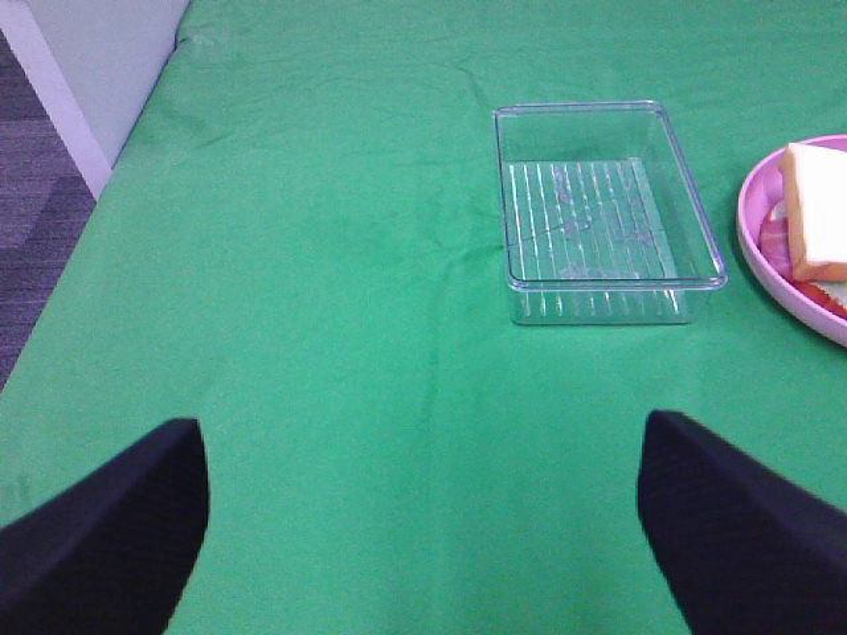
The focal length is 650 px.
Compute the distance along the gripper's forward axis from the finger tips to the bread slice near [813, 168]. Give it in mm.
343

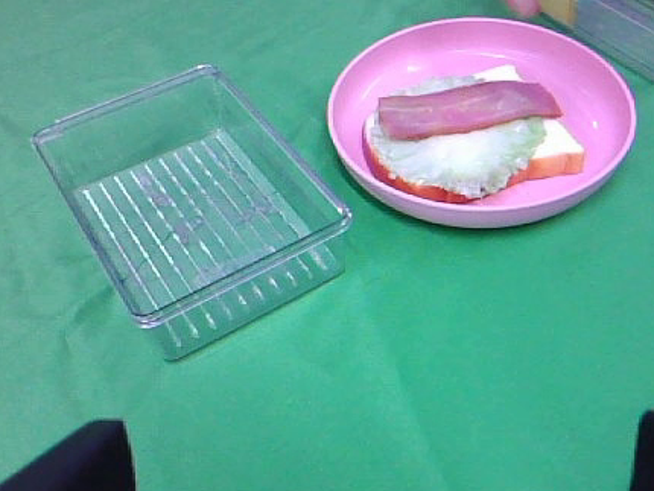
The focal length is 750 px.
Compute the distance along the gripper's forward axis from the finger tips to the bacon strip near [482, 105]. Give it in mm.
420

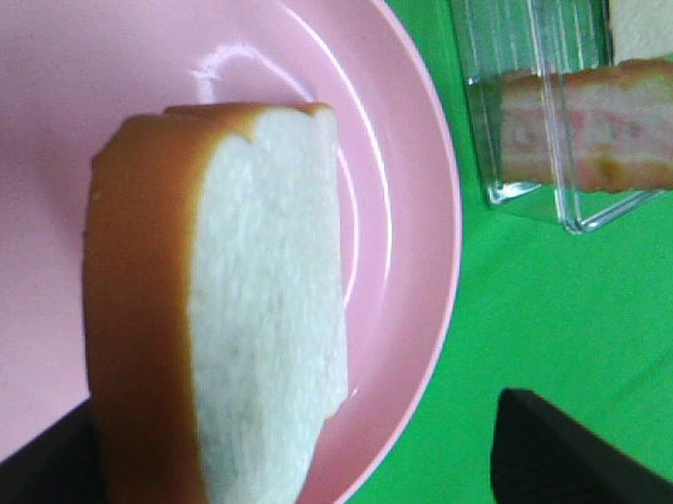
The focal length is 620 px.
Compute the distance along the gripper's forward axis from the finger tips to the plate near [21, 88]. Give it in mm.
78

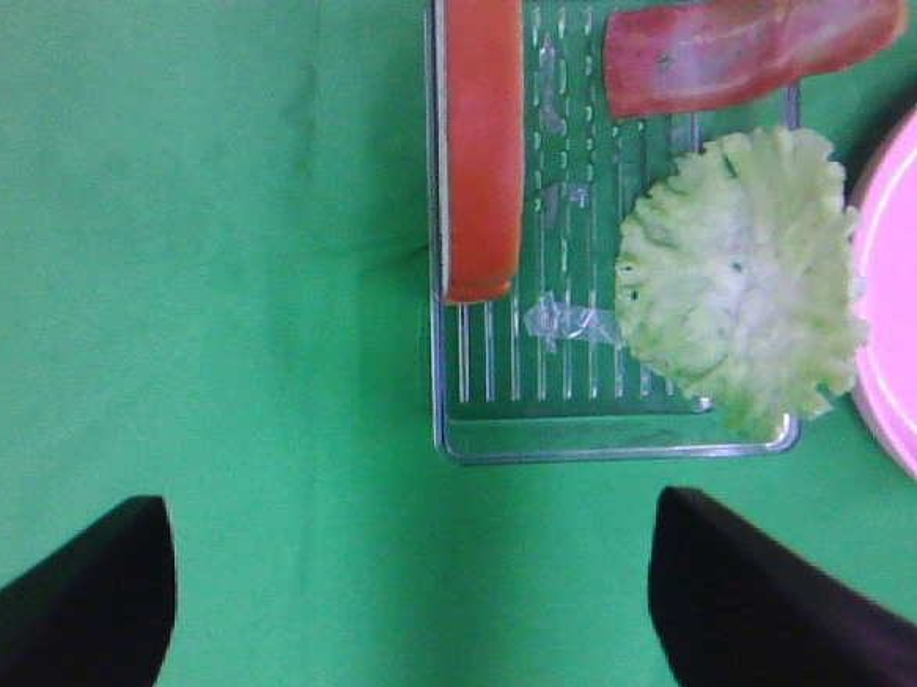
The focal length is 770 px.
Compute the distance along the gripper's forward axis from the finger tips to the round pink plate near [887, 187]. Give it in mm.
210

